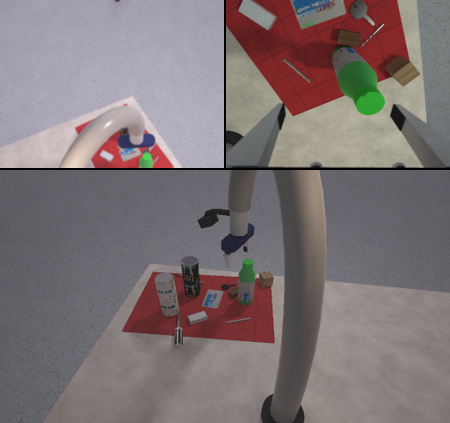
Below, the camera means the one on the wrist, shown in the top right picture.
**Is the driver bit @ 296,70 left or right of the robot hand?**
left

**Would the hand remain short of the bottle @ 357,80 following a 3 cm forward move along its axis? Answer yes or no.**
Yes.

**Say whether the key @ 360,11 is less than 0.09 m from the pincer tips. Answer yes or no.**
No.

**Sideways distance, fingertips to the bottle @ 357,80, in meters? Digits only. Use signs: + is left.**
-0.028

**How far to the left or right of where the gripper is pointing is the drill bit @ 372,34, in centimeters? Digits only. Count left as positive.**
-8.4

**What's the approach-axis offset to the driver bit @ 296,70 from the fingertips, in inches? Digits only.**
6.6

